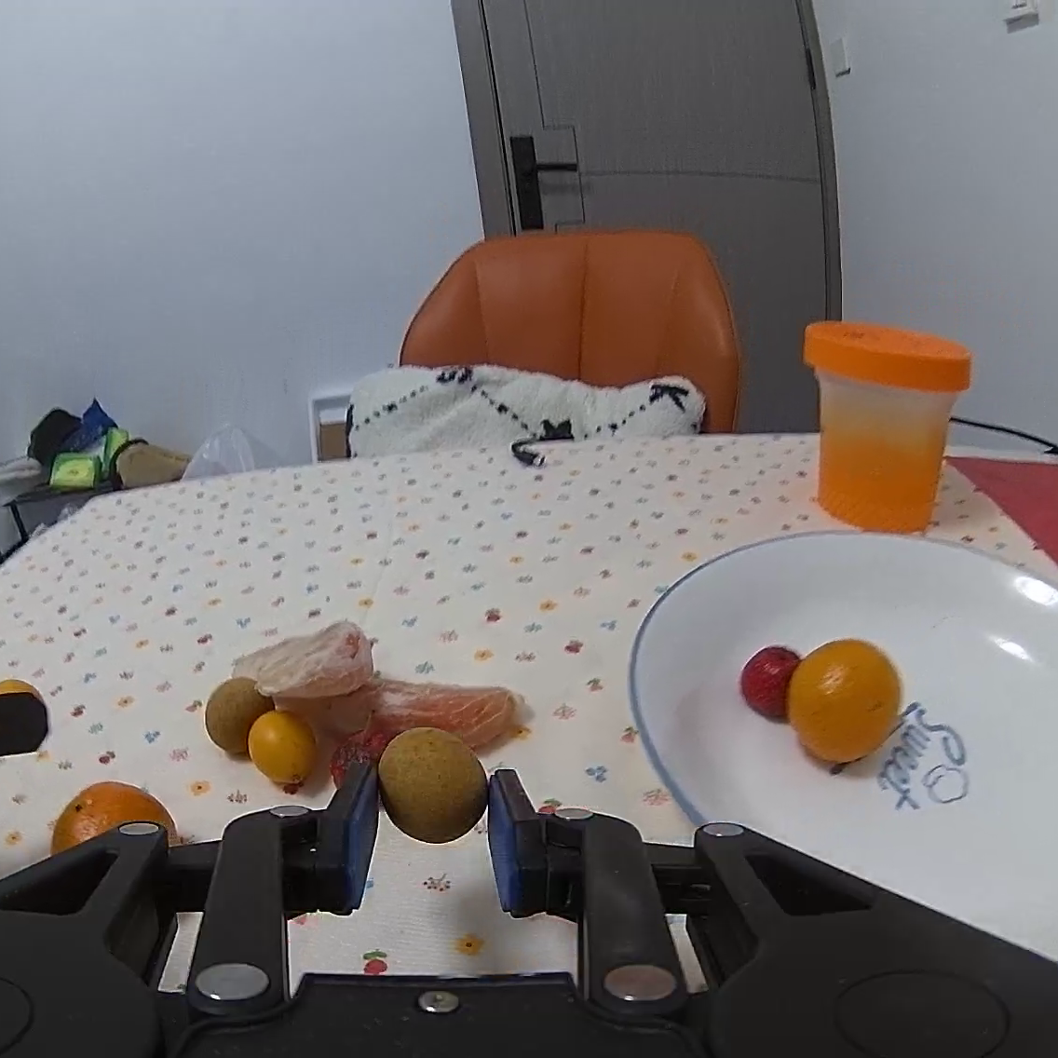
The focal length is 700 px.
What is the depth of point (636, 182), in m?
1.36
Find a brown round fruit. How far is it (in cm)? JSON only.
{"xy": [430, 779], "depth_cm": 13.0}
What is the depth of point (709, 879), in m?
0.08
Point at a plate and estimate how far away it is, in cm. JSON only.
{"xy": [1010, 805], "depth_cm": 16.2}
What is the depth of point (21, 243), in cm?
154.6
